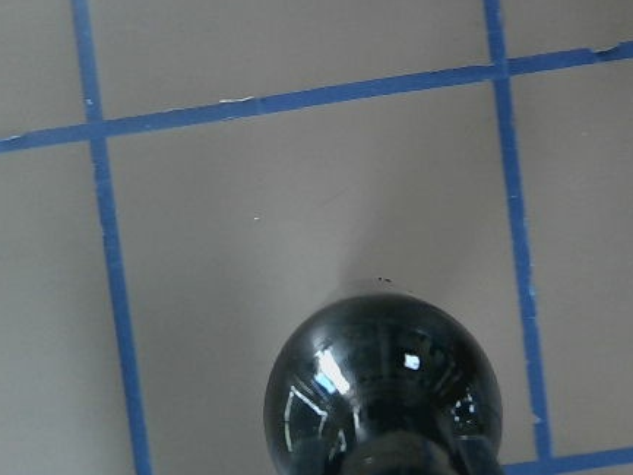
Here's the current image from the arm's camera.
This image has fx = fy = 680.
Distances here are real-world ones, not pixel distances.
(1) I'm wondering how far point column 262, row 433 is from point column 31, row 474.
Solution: 144 mm.
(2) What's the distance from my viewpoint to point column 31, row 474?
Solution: 421 mm.
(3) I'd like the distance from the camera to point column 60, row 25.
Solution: 405 mm.
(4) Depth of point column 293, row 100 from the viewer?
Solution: 399 mm.
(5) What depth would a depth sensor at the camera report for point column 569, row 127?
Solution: 390 mm.
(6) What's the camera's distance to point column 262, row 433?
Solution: 411 mm.
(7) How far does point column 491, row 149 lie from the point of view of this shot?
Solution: 394 mm.
